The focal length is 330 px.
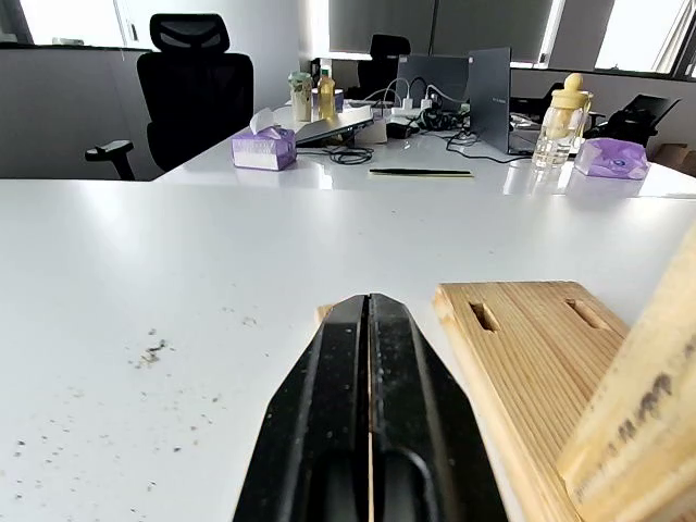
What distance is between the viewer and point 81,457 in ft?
0.606

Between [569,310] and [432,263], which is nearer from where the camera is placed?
[569,310]

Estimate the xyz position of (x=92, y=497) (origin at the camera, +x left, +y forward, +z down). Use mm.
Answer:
(137, 168, 110)

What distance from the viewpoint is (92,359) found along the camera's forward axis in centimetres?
24.4

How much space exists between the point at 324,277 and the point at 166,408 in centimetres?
18.4

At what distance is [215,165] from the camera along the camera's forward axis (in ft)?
2.292

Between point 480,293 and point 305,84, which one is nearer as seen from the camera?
point 480,293

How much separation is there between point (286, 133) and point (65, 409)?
64.8cm

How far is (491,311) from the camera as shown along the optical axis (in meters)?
0.273

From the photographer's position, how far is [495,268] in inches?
14.98

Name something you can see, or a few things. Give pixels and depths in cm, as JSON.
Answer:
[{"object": "board", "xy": [532, 347], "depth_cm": 24.1}]

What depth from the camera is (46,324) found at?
0.272 m

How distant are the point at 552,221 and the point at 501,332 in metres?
0.347

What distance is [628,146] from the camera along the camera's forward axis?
0.724 m

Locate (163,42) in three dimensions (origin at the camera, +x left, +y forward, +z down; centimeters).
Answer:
(85.2, 143.0, -104.2)

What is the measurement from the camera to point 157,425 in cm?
20.3

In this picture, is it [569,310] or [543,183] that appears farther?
[543,183]

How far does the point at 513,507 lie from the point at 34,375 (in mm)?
316
